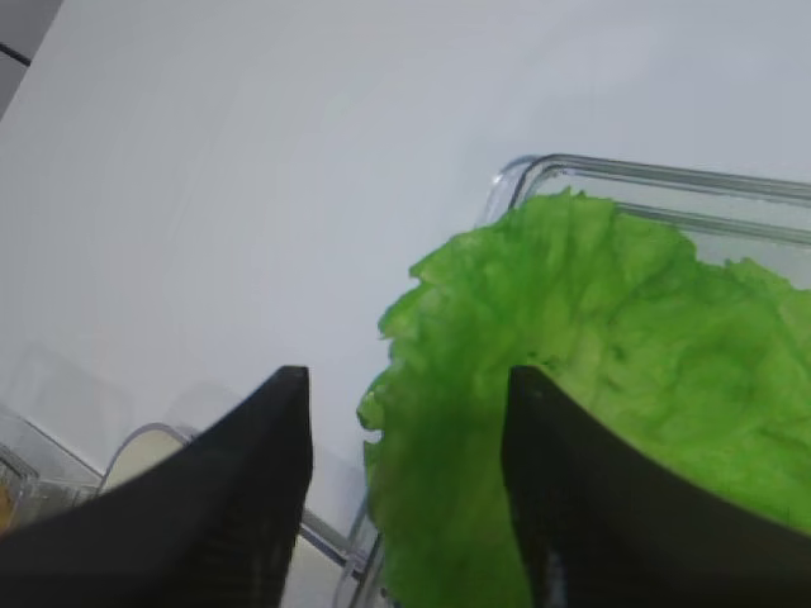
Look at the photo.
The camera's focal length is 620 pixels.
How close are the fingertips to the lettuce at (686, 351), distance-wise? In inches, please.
approx. 3.0 in
